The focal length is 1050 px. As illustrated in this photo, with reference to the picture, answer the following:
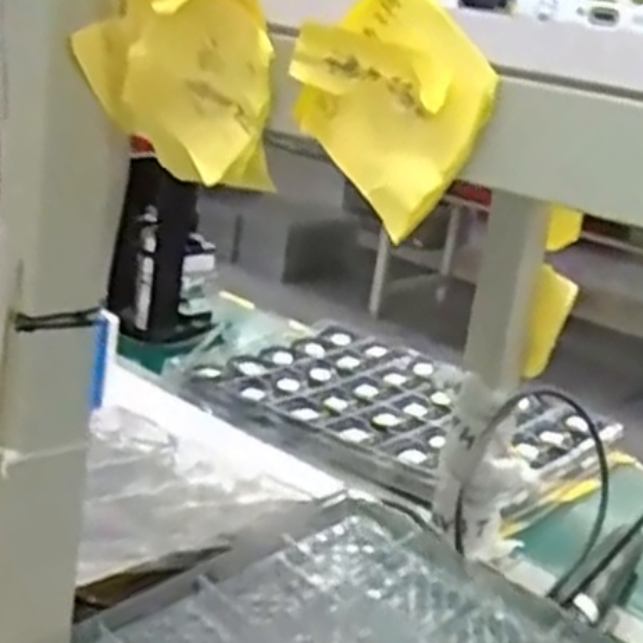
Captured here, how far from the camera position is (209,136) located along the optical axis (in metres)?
0.456

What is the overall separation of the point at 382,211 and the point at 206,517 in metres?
0.459

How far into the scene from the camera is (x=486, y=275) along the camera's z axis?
83.6 centimetres

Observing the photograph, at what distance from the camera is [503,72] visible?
362mm

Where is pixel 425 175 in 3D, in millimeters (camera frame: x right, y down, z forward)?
(39, -54, 385)

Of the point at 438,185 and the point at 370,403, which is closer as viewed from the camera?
the point at 438,185

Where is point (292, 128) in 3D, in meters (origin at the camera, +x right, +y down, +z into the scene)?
(-0.012, -0.077, 0.415)

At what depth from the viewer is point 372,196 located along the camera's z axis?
16.00 inches

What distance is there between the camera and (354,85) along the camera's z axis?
1.305 ft

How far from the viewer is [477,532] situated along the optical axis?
90.5 cm

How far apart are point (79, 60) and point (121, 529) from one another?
368mm

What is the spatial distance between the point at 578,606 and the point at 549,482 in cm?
25.4

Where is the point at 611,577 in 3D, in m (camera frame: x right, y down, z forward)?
(0.236, 0.207, 0.858)

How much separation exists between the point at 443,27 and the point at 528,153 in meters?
0.056

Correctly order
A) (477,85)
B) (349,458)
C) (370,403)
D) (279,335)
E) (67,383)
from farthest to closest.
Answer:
1. (279,335)
2. (370,403)
3. (349,458)
4. (67,383)
5. (477,85)

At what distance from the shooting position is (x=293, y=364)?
1.258 metres

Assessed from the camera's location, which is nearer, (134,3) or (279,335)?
(134,3)

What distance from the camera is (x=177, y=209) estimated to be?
131.2 centimetres

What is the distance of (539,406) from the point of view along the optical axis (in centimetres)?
120.3

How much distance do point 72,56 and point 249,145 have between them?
111 mm

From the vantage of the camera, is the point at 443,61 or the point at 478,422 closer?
the point at 443,61

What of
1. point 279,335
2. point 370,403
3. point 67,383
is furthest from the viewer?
point 279,335
